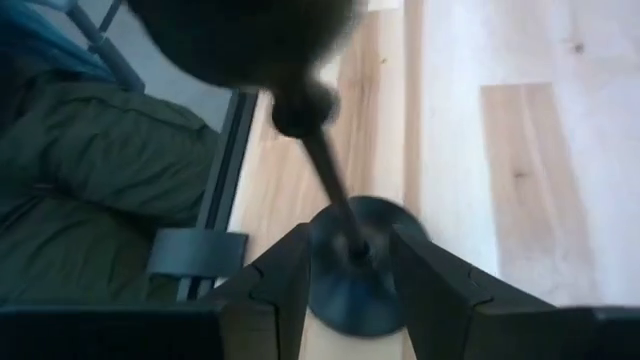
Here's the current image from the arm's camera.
> In this image, is the spot at pixel (458, 329) over 30 millimeters away from the camera? Write 1 for yes and 0 for no.
1
> How far off is the spot at pixel (350, 282) from whoever took this picture in mm?
153 millimeters
> How far from the camera would you say the spot at pixel (241, 153) is in mm?
203 millimeters
> What's the depth to the spot at pixel (459, 223) in mm?
160 millimeters
> What's the distance to the spot at pixel (425, 142) from the camera position in mm?
181 millimeters
